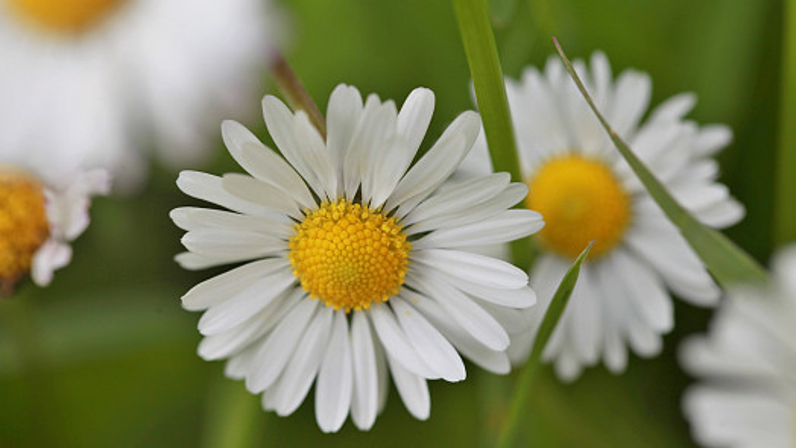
From this vantage point, how far off is the white petal seen at (485,231)? Report lengths in centimetres.
=> 8.5 centimeters.
From this vantage point, how far off is the white daisy flower seen at (354,258)? Report lengths in centimetres.
=> 8.8 centimeters.
From this vantage point, how far off is the surface at (698,193)? Report lengths in centimetres.
=> 10.2 centimeters.
From this vantage point, how far off is the yellow disc floret seen at (350,255)? Report lengths in centimetres.
=> 8.8 centimeters.
